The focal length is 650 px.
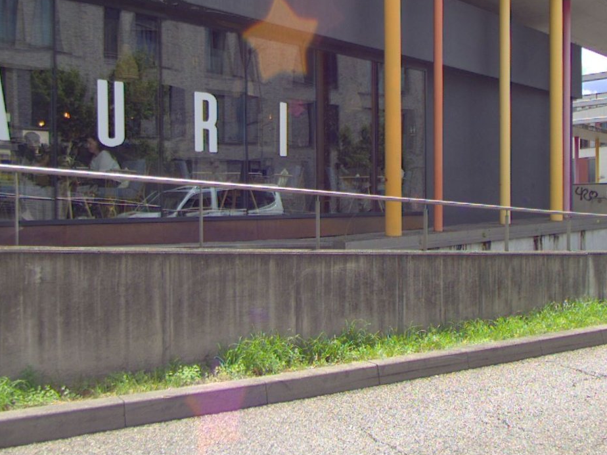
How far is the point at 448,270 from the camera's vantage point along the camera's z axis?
692cm

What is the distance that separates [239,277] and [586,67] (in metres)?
24.2

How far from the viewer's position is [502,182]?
1409 cm

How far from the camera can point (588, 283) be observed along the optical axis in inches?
349

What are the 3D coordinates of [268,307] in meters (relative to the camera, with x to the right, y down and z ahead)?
(-0.31, 0.66, 5.55)

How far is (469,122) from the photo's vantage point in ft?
48.0

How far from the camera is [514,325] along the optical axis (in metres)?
6.75

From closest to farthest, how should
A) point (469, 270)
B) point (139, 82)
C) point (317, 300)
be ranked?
point (317, 300) → point (469, 270) → point (139, 82)

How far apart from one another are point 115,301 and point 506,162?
12.7 metres

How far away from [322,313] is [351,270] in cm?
49

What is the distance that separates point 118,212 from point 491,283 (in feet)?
19.6

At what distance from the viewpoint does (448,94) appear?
13994mm

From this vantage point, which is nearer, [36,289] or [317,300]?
[36,289]

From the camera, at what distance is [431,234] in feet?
38.3

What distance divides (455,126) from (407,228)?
3.81 meters

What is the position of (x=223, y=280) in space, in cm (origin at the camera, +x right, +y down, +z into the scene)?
(-66, 42, 530)

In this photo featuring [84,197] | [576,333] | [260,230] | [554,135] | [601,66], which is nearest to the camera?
[576,333]

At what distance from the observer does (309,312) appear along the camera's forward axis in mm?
5836

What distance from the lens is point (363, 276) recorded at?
20.2ft

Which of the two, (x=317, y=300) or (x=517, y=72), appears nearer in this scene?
(x=317, y=300)

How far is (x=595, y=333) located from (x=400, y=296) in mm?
2026

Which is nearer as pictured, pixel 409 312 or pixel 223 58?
pixel 409 312

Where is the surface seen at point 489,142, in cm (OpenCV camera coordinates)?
(429, -190, 1511)
